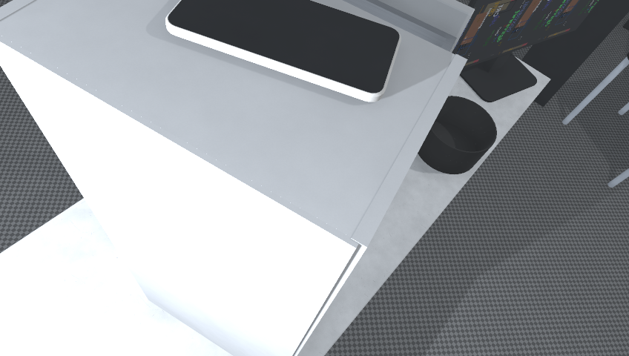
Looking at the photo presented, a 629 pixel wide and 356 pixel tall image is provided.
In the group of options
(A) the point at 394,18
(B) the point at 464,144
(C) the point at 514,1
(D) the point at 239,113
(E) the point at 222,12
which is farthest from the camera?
(B) the point at 464,144

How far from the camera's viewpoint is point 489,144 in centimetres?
100.2

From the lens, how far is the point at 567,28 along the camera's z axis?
1.241m

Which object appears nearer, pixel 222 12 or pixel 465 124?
pixel 222 12

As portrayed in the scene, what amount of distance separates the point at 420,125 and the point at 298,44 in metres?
0.100

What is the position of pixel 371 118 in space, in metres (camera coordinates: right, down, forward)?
(0.037, -0.039, 0.276)

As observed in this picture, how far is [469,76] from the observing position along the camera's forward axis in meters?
1.214

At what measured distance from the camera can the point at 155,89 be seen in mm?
262

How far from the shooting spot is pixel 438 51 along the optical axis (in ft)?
1.056

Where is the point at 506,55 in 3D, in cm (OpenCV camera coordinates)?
(54.3, -34.7, 120.1)

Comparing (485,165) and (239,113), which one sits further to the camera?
(485,165)

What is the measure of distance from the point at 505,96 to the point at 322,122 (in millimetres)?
1092

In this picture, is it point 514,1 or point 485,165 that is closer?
point 514,1

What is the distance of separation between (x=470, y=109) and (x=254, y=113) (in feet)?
2.970

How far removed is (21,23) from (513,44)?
1.162 metres

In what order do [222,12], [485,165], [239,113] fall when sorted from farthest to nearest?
[485,165], [222,12], [239,113]

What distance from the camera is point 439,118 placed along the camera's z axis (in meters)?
1.100

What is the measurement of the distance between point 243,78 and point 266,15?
0.186 feet

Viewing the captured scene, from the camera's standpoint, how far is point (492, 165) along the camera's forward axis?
194.2 cm

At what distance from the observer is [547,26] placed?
1.158 m

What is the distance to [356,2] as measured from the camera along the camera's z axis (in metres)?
0.412

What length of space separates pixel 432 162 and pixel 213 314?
65.5cm

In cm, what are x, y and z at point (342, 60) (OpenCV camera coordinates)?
(1.9, -8.0, 28.9)
